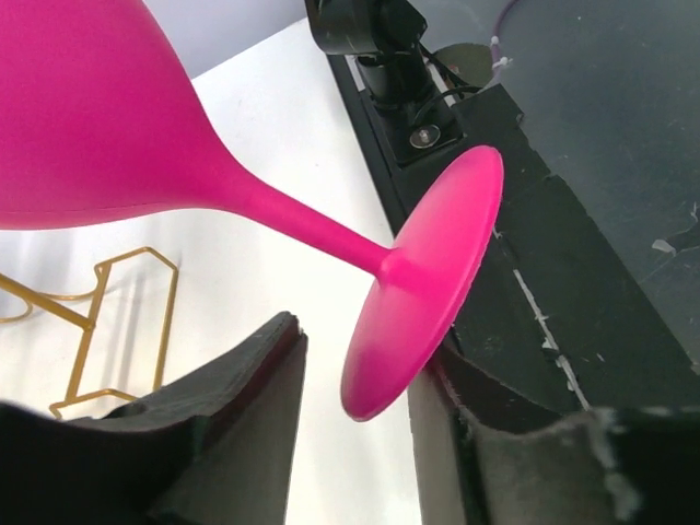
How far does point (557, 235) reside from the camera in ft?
1.191

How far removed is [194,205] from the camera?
11.4cm

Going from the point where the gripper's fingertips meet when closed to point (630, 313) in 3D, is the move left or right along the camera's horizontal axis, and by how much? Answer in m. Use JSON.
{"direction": "right", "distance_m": 0.190}

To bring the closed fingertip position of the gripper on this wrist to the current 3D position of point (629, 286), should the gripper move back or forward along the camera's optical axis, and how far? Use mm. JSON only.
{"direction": "forward", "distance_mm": 173}

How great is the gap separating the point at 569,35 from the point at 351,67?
0.807 feet

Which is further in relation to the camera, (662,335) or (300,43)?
(300,43)

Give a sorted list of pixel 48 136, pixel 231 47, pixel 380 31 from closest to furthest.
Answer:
pixel 48 136
pixel 380 31
pixel 231 47

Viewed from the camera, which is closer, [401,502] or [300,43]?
[401,502]

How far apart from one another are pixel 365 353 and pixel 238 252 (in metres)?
0.396

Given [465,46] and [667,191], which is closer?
[667,191]

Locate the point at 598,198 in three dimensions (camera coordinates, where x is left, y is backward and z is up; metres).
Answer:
(-0.196, -0.365, 0.050)

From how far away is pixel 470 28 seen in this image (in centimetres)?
52.9

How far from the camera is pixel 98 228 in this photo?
615 mm

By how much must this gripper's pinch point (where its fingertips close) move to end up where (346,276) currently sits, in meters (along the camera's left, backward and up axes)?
(0.004, -0.277, 0.006)

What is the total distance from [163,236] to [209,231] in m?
0.066

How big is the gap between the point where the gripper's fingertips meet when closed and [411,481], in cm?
21.6

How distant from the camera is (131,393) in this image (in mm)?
454

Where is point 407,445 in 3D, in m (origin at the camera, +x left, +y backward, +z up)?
(-0.040, -0.330, -0.129)

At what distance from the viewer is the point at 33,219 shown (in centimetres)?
10.2

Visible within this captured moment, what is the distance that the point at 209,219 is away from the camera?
21.17 inches

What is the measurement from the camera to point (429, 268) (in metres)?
0.106

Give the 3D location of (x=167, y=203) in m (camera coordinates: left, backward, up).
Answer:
(0.042, -0.112, 0.014)

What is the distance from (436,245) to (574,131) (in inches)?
14.25

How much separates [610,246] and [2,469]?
37.8 cm

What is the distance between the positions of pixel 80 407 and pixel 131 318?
3.80 inches

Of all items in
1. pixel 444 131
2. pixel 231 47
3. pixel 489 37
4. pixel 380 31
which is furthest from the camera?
pixel 231 47

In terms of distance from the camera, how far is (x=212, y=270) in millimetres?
495
